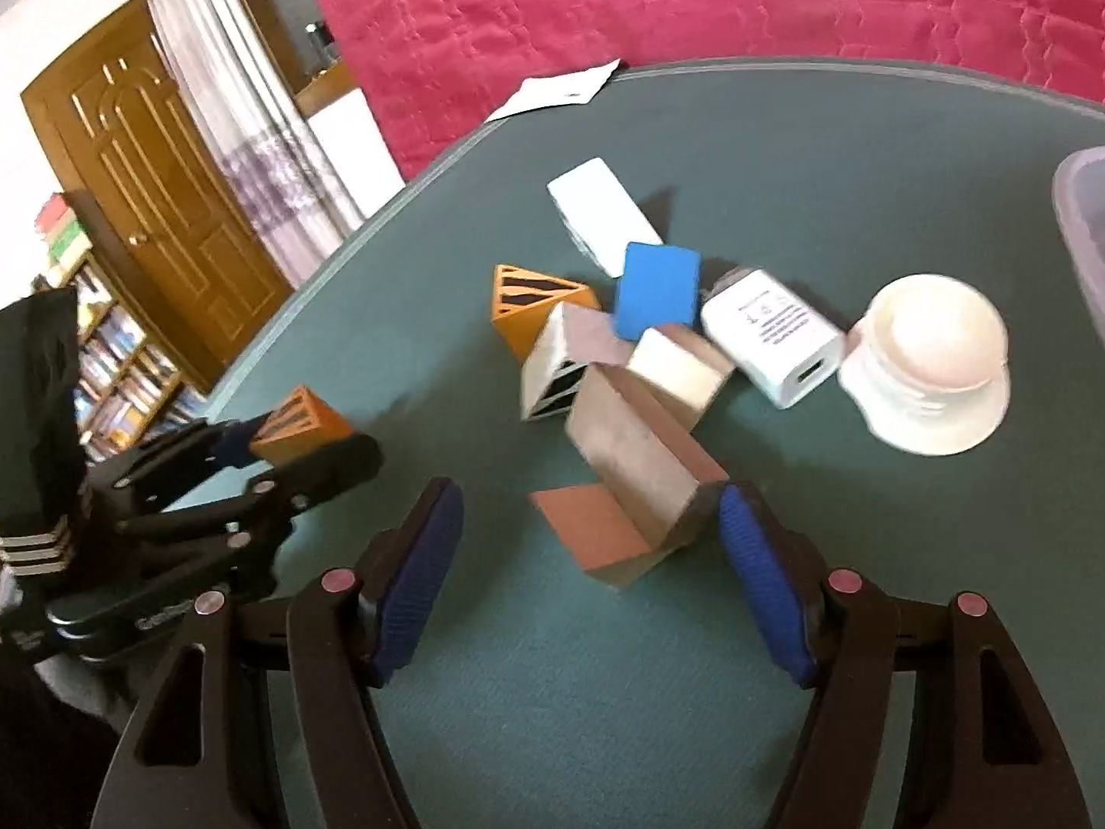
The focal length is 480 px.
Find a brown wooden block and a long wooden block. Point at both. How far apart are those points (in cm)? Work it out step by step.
Brown wooden block: pixel (663, 479), depth ~ 11.6 cm
Long wooden block: pixel (684, 368), depth ~ 15.0 cm
Offset across the image ~ 3.0 cm
Depth offset = 15.0 - 11.6 = 3.4 cm
Total distance = sqrt(offset across the image**2 + depth offset**2) = sqrt(3.0**2 + 3.4**2) = 4.5 cm
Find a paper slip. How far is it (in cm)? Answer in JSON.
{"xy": [560, 90], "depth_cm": 47.3}
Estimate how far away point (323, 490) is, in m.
0.137
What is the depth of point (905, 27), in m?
0.282
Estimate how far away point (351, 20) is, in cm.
60.1
